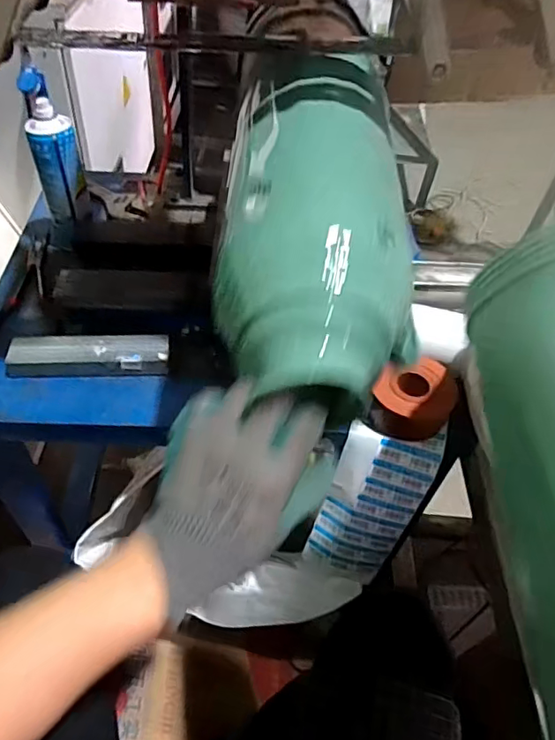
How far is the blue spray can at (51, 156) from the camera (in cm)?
76.1
